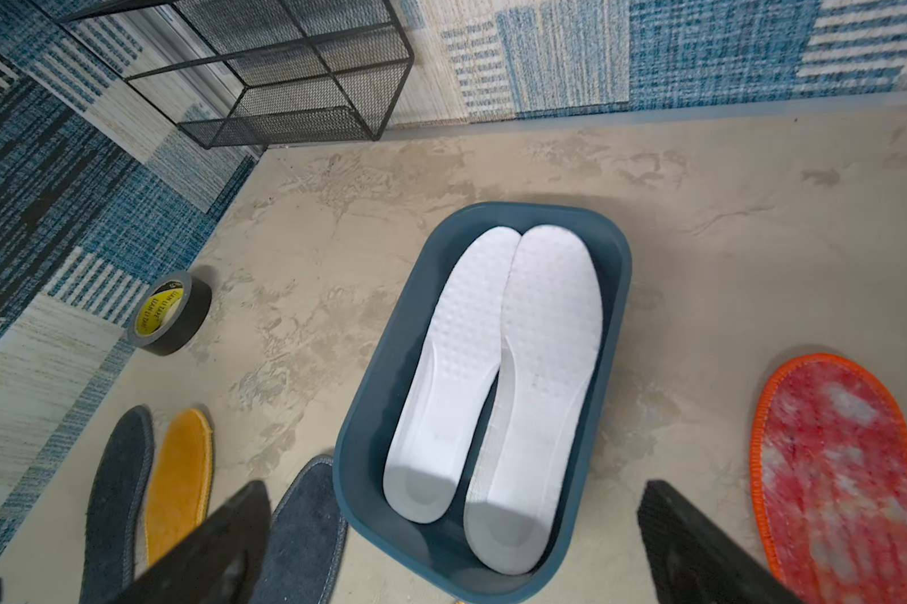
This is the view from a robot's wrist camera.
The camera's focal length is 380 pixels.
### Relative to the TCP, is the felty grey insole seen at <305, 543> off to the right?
Nope

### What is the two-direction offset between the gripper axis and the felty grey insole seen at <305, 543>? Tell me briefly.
It's 12.4 centimetres left and 22.2 centimetres down.

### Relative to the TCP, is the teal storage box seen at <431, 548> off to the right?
Nope

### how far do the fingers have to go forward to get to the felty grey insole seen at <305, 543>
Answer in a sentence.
Along the tool axis, the felty grey insole seen at <305, 543> sits beyond the tool tip by 12.9 centimetres.

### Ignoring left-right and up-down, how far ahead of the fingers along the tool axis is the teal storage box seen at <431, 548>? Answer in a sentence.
Along where the gripper points, the separation between its tips and the teal storage box seen at <431, 548> is 8.8 centimetres.

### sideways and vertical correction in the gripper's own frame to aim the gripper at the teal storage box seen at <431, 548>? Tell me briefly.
It's 1.8 centimetres left and 16.0 centimetres down.

